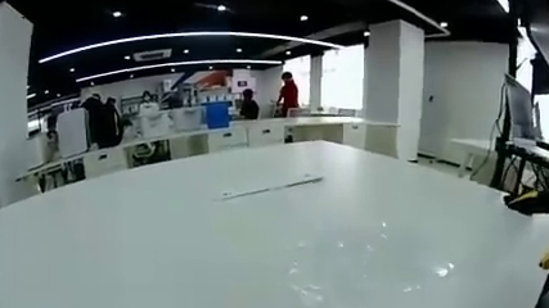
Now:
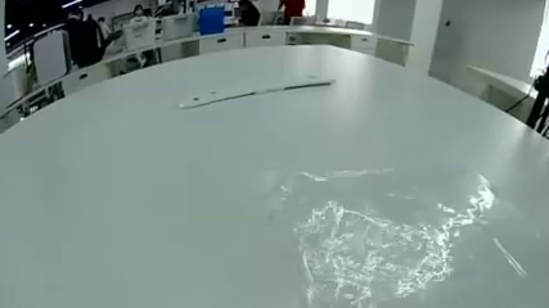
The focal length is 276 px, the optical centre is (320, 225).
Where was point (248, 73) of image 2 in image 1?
[260, 173]
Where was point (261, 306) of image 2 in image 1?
[284, 298]
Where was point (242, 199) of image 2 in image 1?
[269, 255]
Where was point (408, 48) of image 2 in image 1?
[396, 129]
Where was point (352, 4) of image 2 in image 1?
[343, 91]
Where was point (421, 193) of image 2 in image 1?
[375, 246]
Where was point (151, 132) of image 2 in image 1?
[198, 216]
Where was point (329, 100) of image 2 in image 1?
[320, 194]
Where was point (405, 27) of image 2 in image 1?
[392, 109]
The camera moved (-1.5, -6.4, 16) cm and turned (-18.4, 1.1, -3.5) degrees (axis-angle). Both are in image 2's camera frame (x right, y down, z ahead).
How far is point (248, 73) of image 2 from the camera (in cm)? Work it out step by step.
In image 1: (260, 173)
Lens distortion: too large to triangulate
Depth ≈ 52.0 cm
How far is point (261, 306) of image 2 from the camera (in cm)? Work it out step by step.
In image 1: (284, 298)
Lens distortion: small
Corrected for the turn = (284, 298) rotated by (18.4, -1.1, 3.5) degrees = (278, 205)
Shift in y = 205 − 306 = -101 px
Pixels from centre = 205 − 225 = -20 px
Depth = (focal length × move down − pixels from centre × move ahead) / shift = (276 × (-6.4) − (-20) × 16) / (-101) = (-1766.4 − (-320)) / (-101) = -1446.4 / (-101) = 14.3 cm
